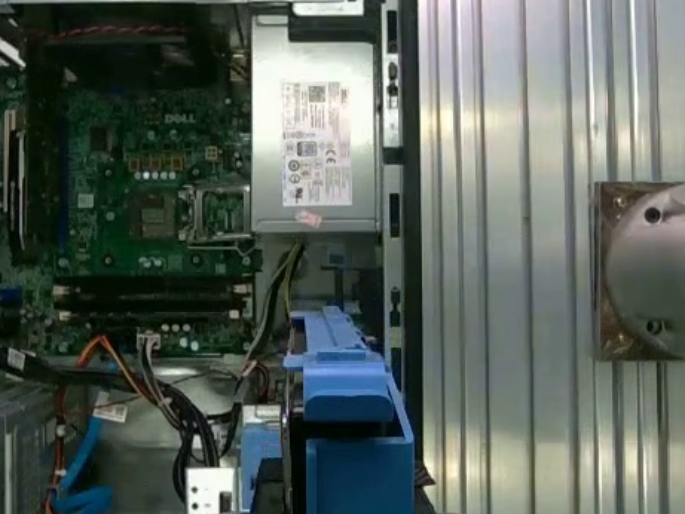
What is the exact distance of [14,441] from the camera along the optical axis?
363 millimetres

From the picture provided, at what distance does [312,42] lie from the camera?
0.366 meters

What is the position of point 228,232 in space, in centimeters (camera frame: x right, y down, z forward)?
(-9.7, -2.1, 49.4)

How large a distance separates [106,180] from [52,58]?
137mm

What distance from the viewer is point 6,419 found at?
1.174ft

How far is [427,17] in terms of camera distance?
1.763ft

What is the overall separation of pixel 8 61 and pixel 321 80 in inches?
11.31

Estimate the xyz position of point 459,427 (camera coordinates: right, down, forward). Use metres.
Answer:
(0.104, 0.152, 0.532)

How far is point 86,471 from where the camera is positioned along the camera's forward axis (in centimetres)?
47.9

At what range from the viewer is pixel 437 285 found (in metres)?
0.536

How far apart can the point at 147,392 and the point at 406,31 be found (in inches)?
12.29

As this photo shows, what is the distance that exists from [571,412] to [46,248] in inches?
18.61

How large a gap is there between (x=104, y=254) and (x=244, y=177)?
0.446ft

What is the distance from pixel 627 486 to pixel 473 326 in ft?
0.655

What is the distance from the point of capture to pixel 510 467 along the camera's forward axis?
1.754 ft

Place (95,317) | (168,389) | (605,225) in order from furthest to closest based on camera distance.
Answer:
1. (605,225)
2. (95,317)
3. (168,389)

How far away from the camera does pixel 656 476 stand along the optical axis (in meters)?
0.543

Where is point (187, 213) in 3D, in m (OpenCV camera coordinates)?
(-0.131, -0.037, 0.494)

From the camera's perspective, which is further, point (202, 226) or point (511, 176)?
point (511, 176)

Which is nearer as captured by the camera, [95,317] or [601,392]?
[95,317]

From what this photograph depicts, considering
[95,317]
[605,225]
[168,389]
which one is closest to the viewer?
[168,389]

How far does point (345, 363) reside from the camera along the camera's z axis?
12.6 centimetres
